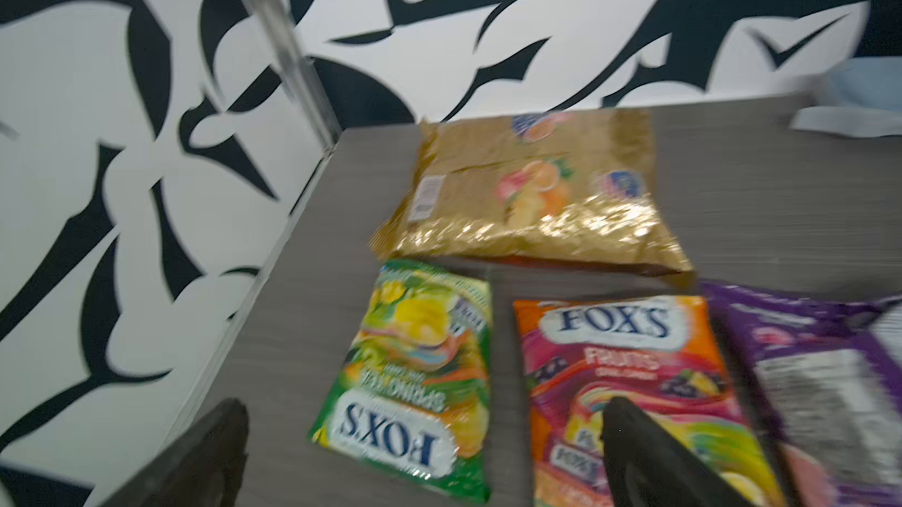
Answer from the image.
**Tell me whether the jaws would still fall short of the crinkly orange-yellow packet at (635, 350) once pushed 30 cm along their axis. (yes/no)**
no

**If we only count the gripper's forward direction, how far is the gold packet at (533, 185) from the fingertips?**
23.2 cm

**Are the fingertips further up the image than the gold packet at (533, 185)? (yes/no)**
no

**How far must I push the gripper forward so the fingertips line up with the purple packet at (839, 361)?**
10.0 cm

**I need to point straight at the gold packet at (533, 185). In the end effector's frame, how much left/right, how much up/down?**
right by 10.1 cm, down by 3.5 cm

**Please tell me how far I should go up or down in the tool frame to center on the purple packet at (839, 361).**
down by 8.9 cm

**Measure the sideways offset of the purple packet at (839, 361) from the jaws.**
right by 26.0 cm

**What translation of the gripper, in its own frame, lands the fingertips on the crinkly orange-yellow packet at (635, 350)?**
right by 15.1 cm, down by 10.5 cm, forward by 12.4 cm

